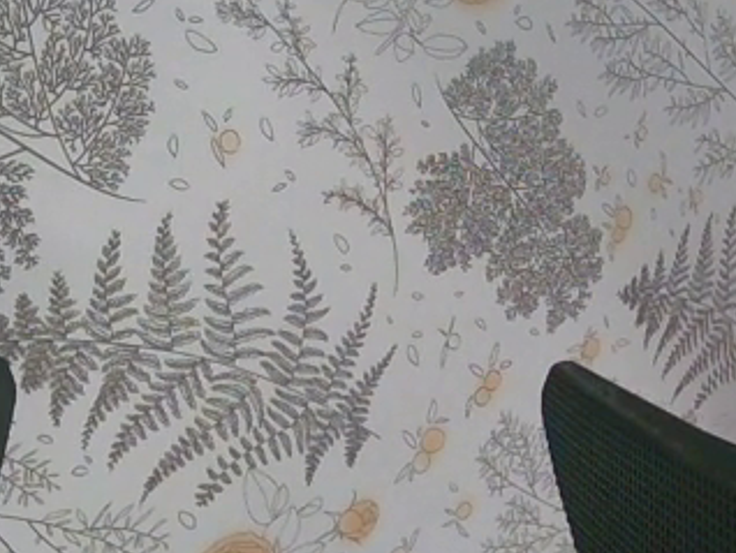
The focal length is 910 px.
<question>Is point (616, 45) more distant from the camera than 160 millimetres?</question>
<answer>yep</answer>
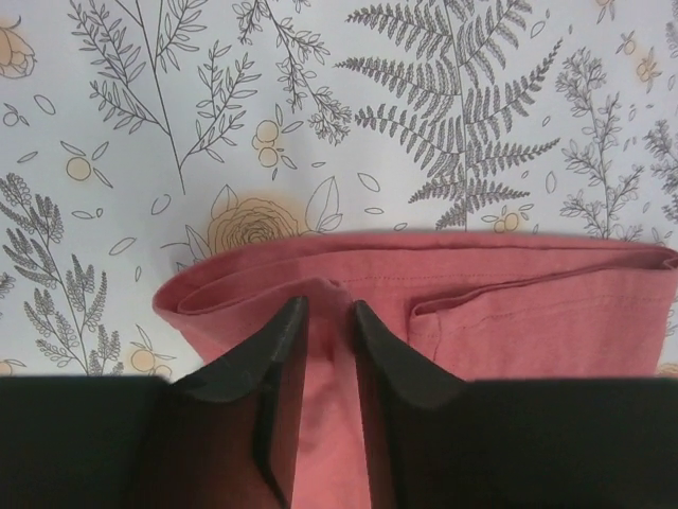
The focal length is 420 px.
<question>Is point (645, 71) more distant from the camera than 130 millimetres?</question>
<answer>yep</answer>
